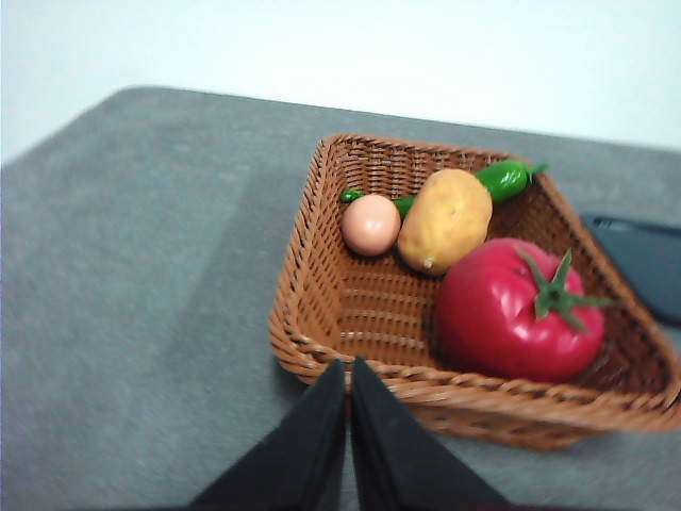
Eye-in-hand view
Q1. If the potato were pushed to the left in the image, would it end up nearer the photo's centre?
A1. Yes

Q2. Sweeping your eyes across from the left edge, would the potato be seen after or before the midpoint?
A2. After

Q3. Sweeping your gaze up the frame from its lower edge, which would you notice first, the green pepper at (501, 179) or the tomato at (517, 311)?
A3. The tomato

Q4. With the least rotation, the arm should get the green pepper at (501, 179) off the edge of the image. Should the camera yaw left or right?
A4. Left

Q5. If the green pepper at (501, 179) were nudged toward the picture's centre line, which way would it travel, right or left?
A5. Left

